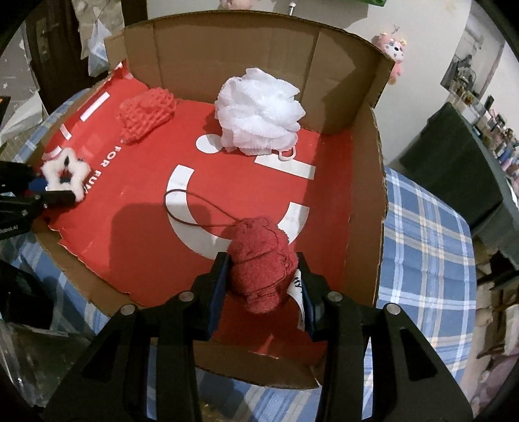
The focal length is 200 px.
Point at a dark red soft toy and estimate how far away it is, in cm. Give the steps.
Location: (259, 266)
Edges: (231, 266), (298, 264)
Apparent size = sqrt((298 - 231)**2 + (266 - 264)**2) = 67 px
Actual size ~ 3.6 cm
Distance from the camera = focal length * actual size / apparent size = 200 * 3.6 / 67 = 10.7 cm
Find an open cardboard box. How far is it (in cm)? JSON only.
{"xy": [227, 38], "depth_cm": 16.7}
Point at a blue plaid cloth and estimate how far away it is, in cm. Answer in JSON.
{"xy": [422, 243], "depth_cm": 17.8}
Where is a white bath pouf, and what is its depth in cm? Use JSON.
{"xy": [259, 110], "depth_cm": 16.8}
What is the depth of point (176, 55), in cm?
19.4
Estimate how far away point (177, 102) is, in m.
0.25
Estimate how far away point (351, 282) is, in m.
0.11
